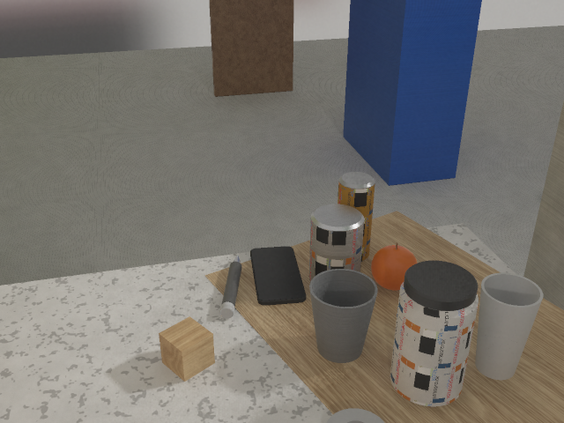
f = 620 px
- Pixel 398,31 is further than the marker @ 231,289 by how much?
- That's about 1.628 m.
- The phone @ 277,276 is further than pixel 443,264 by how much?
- That's about 0.227 m.
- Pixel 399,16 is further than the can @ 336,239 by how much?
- That's about 1.630 m.
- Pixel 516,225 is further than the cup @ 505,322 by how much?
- That's about 1.785 m.
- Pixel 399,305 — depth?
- Pixel 399,305 sits about 0.667 m away.
